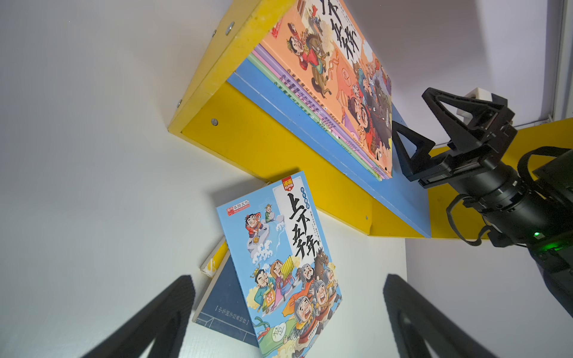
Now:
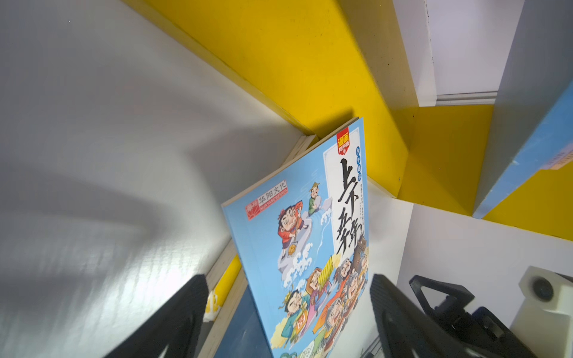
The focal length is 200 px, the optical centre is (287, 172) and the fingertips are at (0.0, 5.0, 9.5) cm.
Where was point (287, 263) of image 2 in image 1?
[253, 247]
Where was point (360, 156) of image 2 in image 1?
[305, 193]
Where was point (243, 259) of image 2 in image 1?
[226, 237]
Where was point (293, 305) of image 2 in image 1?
[261, 280]
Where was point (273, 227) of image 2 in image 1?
[242, 223]
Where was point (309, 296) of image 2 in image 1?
[274, 280]
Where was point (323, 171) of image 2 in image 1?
[274, 198]
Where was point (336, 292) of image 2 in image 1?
[302, 289]
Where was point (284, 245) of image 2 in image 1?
[250, 235]
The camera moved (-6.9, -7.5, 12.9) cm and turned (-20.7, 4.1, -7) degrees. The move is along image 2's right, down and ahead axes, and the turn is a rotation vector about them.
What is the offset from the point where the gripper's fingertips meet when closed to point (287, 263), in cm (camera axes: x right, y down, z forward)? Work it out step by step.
Match in image 1: (253, 247)
Lens distortion: small
Without the rotation = (253, 247) rotated by (20.7, -4.1, 7) degrees = (236, 167)
Parallax in y = 167 − 263 = -96 px
Pixels from centre = 167 − 172 = -5 px
Depth = (focal length × move down − pixels from centre × move ahead) / parallax = (200 × (-7.5) − (-5) × 12.9) / (-96) = (-1500 − (-64.5)) / (-96) = -1435.5 / (-96) = 15.0 cm
Right of the camera ≈ 0.0 cm
Down from the camera ≈ 6.4 cm
Offset = (right, down, depth) − fingertips = (0.0, 6.4, 15.0) − (0.0, 5.0, 9.5) = (0.0, 1.4, 5.5) cm
Between the fingers? no
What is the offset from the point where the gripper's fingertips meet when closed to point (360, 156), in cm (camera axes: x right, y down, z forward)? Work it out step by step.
Match in image 1: (305, 193)
Lens distortion: small
Without the rotation = (305, 193) rotated by (20.7, -4.1, 7) degrees = (293, 121)
Parallax in x = 293 − 360 = -67 px
Pixels from centre = 293 − 287 = 6 px
Depth = (focal length × move right − pixels from centre × move ahead) / parallax = (200 × (-6.9) − 6 × 12.9) / (-67) = (-1380 − 77.4) / (-67) = -1457.4 / (-67) = 21.8 cm
Right of the camera ≈ 7.9 cm
Down from the camera ≈ -1.6 cm
Offset = (right, down, depth) − fingertips = (7.9, -1.6, 21.8) − (0.0, 5.0, 9.5) = (7.9, -6.6, 12.3) cm
Between the fingers? no
